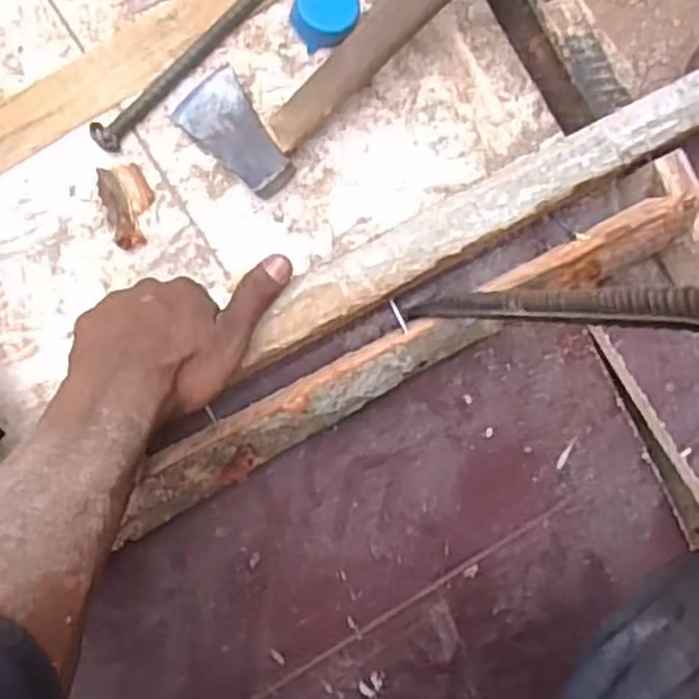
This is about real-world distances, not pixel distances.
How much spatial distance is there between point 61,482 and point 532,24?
0.51m

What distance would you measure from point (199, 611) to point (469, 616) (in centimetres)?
19.2

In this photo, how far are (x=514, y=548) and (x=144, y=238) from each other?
1.215ft

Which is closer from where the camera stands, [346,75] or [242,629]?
[242,629]

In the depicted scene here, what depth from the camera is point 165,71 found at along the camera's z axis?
0.65 meters

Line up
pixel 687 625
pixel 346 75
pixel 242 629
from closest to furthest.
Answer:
1. pixel 687 625
2. pixel 242 629
3. pixel 346 75

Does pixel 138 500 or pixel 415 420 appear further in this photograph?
pixel 415 420

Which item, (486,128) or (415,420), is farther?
(486,128)

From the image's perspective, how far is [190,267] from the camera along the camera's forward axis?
64.1 centimetres

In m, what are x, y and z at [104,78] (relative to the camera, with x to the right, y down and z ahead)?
(-0.204, -0.226, 0.643)

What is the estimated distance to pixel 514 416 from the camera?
580 millimetres

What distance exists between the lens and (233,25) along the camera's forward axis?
25.88 inches

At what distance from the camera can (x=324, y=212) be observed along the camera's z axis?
0.65m

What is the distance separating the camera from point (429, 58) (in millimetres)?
673

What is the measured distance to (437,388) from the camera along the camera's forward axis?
565 mm

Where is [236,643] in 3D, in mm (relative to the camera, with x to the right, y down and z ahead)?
(-77, 198, 547)

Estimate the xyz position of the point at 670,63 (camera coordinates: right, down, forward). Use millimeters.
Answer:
(277, -247, 682)

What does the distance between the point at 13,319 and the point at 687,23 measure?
63.0 centimetres

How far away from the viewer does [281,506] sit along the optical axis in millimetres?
543

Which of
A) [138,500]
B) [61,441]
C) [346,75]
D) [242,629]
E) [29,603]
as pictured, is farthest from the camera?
[346,75]

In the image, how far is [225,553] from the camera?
53.7 centimetres

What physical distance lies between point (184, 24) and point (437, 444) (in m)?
0.40

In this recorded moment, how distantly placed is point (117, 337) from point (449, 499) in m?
0.27
